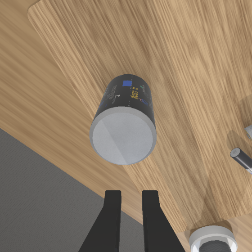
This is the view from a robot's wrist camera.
Which one is closer up, the battery located at 242,159 or the can located at 124,122? Answer: the can
What depth does the camera see pixel 8,105 at? Report lengths in mm. No need to be exact. Answer: 342 mm
Using depth, how far is the battery located at 242,159 from the can located at 124,122? Report lengths in mm. No need to be exact. Answer: 230 mm
Which is farther out, pixel 39,159 or pixel 79,238? Answer: pixel 79,238
Tell me the distance between the camera and pixel 43,218. Report lengths in mm. No need to be exact. Answer: 1847 mm
Estimate the real-world distance between pixel 8,105 and pixel 39,159. Report lengths in mm. No need to be exact. Answer: 1321 mm
How far is pixel 37,75 from me, looking through this camera? Report lengths in mm. No need to be exact. Answer: 317 mm
